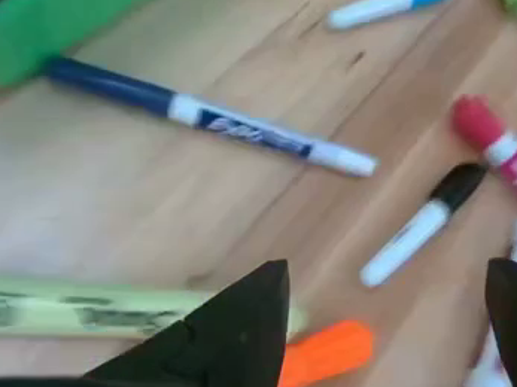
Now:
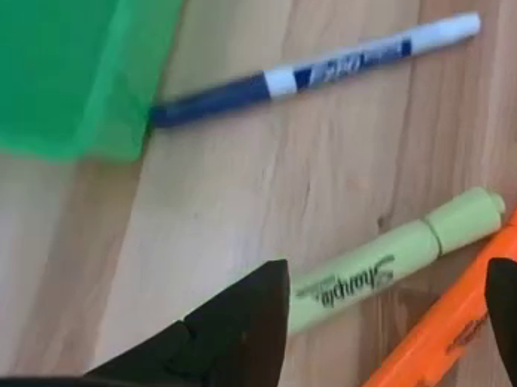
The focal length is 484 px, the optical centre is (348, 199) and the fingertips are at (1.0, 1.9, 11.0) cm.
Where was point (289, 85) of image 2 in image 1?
[190, 116]
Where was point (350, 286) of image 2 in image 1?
[120, 319]
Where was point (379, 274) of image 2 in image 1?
[153, 323]
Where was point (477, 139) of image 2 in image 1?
[318, 258]
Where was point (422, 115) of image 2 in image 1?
[286, 211]
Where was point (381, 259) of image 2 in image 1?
[166, 310]
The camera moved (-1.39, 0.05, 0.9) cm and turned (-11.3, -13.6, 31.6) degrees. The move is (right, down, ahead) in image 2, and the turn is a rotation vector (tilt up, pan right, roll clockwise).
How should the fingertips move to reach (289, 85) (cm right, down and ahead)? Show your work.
In image 1: (190, 116)
Lens distortion: small
Without the rotation = (190, 116) rotated by (11.3, 13.6, -31.6) degrees = (257, 90)
Parallax in x = 257 - 289 = -32 px
Pixels from centre = 257 - 348 = -91 px
Depth = (focal length × move right - pixels from centre × move ahead) / parallax = (484 × (-1.39) - (-91) × 0.9) / (-32) = (-672.76 - (-81.9)) / (-32) = -590.86 / (-32) = 18.5 cm
Right of the camera = (x - centre x) × depth / focal length = (289 - 348) × 18.5 / 484 = -2.3 cm
Down from the camera = (y - centre y) × depth / focal length = (85 - 199) × 18.5 / 484 = -4.4 cm
From the fingertips = (right, down, depth) - fingertips = (-2.3, -4.4, 18.5) - (1.0, 1.9, 11.0) = (-3.3, -6.3, 7.5) cm
Between the fingers? no
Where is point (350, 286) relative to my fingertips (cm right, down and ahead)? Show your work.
In image 1: (120, 319)
Lens distortion: small
Without the rotation = (120, 319) rotated by (11.3, 13.6, -31.6) degrees = (311, 282)
Parallax in x = 311 - 350 = -39 px
Pixels from centre = 311 - 348 = -37 px
Depth = (focal length × move right - pixels from centre × move ahead) / parallax = (484 × (-1.39) - (-37) × 0.9) / (-39) = (-672.76 - (-33.3)) / (-39) = -639.46 / (-39) = 16.4 cm
Right of the camera = (x - centre x) × depth / focal length = (350 - 348) × 16.4 / 484 = 0.1 cm
Down from the camera = (y - centre y) × depth / focal length = (286 - 199) × 16.4 / 484 = 2.9 cm
From the fingertips = (right, down, depth) - fingertips = (0.1, 2.9, 16.4) - (1.0, 1.9, 11.0) = (-0.9, 1.0, 5.4) cm
Between the fingers? no
